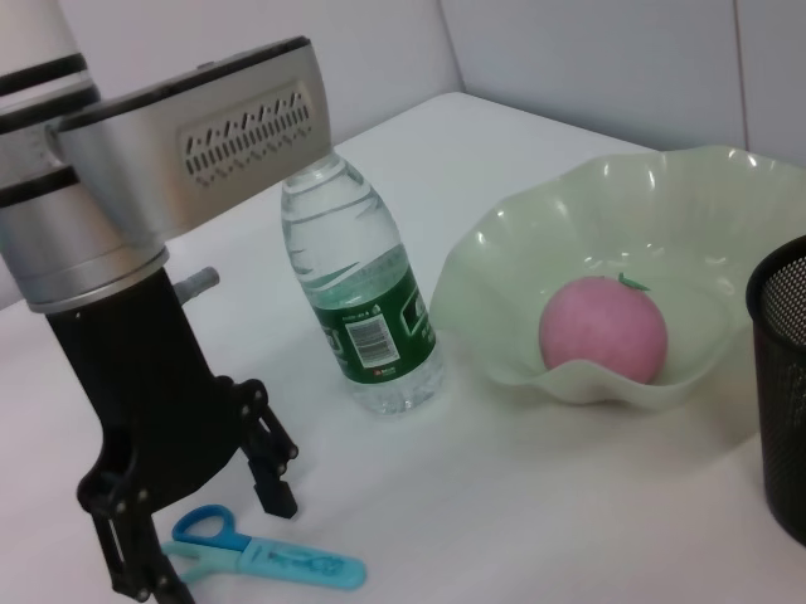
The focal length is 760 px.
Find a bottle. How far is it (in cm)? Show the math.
Location: (345, 251)
Endpoints: (313, 308), (408, 263)
Apparent size = √((408 − 313)² + (308 − 263)²) = 105 px
Actual size ≈ 5.7 cm
Distance from the camera = focal length × actual size ÷ apparent size = 760 × 5.7 ÷ 105 = 41.3 cm
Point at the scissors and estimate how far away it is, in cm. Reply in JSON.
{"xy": [224, 553], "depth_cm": 38.7}
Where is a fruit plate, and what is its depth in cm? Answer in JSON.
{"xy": [681, 220], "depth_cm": 47.1}
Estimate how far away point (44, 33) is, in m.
0.251
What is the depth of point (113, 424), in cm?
29.7
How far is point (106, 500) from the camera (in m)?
0.293
